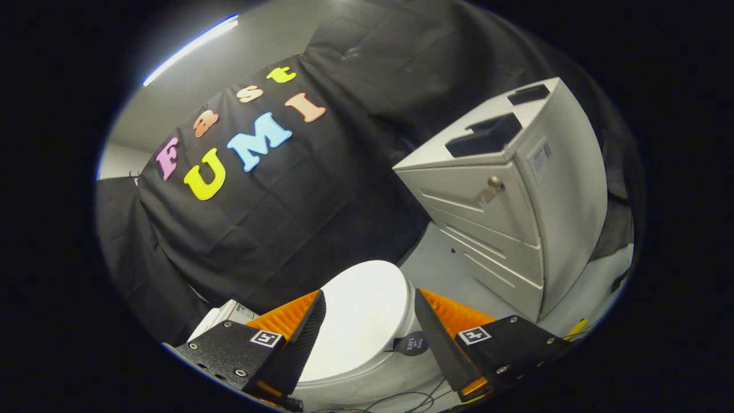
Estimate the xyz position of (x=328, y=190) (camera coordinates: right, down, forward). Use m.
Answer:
(-0.241, -0.147, 1.004)

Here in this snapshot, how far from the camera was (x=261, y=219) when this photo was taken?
88.0 cm

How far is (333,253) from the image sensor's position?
1002 millimetres

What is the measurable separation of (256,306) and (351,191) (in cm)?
98.6

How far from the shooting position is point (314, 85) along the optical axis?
0.970 metres

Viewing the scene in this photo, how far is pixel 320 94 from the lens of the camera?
3.240 ft

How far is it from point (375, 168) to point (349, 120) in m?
0.399

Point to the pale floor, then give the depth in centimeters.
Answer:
(435, 264), 93.0 centimeters

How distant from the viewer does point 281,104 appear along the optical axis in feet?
2.973

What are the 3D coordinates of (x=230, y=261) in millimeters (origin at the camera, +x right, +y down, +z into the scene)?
(-806, 305, 807)

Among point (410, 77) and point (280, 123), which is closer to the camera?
point (410, 77)

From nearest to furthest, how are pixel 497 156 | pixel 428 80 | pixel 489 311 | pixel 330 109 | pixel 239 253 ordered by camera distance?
1. pixel 497 156
2. pixel 489 311
3. pixel 428 80
4. pixel 239 253
5. pixel 330 109

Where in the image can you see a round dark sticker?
[414,344]

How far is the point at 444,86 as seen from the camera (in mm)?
623

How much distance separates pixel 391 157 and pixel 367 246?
623 millimetres

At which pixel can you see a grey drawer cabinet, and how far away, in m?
[516,212], 0.169 m

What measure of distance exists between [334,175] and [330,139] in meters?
0.257

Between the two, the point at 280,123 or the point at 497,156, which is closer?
the point at 497,156

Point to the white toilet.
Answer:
(367,367)

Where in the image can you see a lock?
(492,188)

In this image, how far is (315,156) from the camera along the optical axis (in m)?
0.981

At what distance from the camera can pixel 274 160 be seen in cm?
90.7

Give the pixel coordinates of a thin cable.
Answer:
(430,396)
